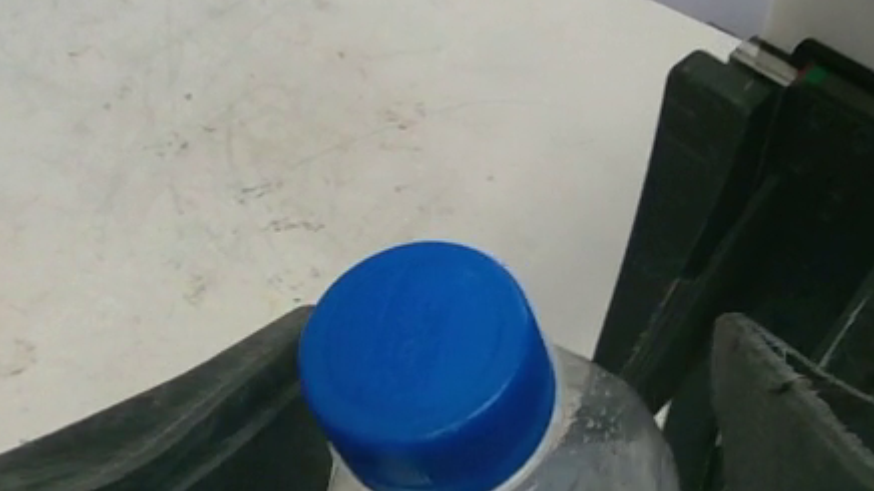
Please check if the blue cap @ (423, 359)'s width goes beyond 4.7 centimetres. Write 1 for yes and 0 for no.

0

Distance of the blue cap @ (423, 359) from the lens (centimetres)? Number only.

10.9

